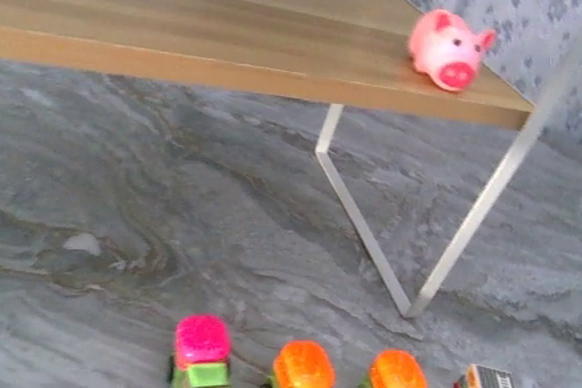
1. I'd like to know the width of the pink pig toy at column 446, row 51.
about 3.7cm
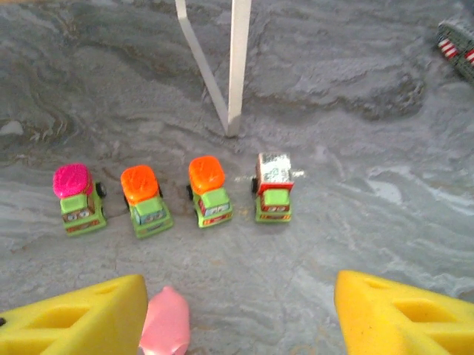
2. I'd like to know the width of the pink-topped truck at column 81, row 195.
about 3.7cm
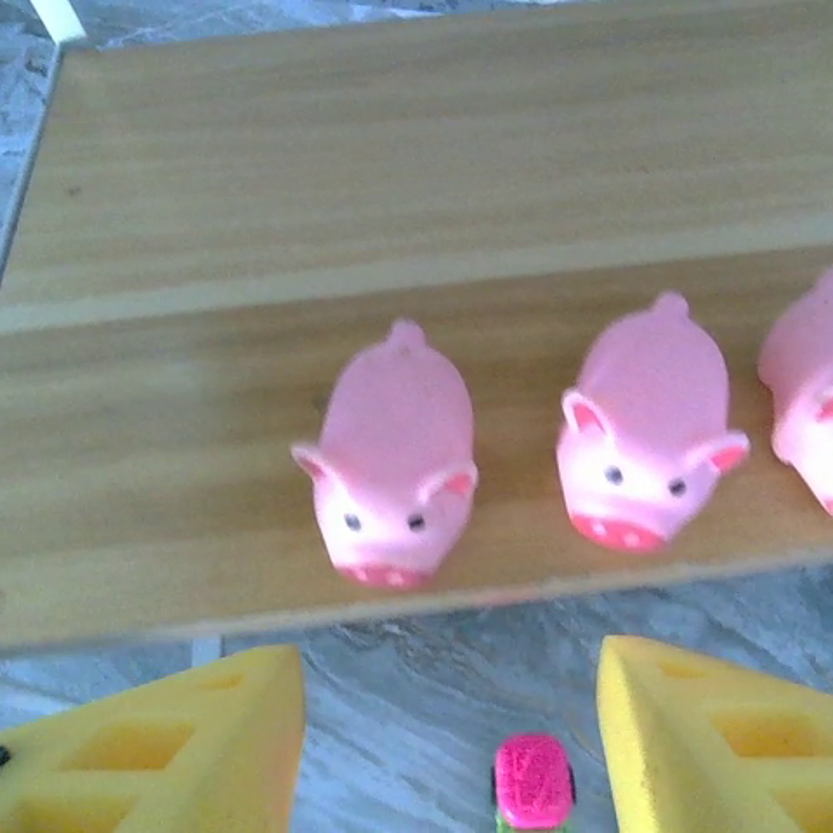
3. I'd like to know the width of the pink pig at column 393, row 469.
about 3.3cm
